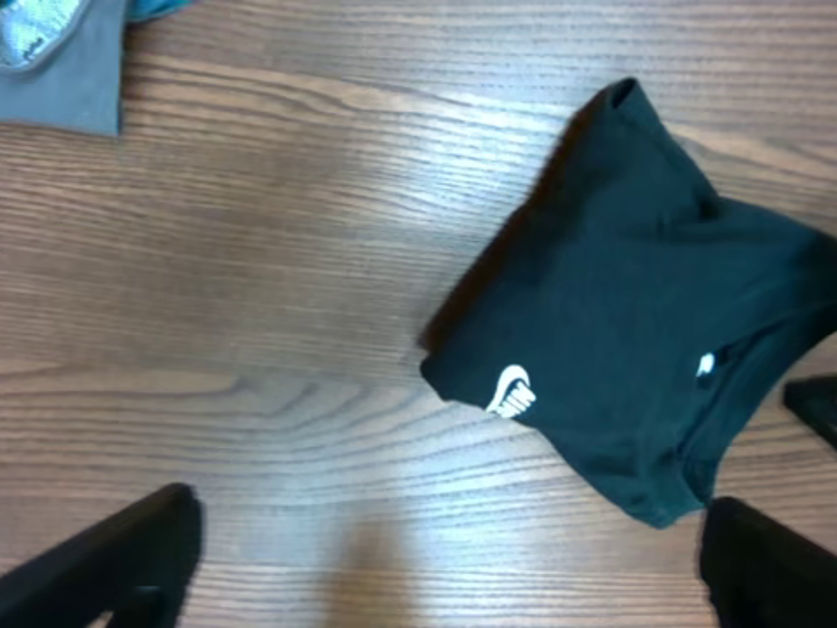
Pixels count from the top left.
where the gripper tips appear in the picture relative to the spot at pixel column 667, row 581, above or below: Above.
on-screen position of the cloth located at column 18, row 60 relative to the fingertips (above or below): Above.
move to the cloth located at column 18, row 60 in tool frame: 6 in to the left, 3 in up, 6 in forward.
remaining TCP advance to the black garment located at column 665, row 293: 9 in.
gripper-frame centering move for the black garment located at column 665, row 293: 5 in to the right, 2 in down.
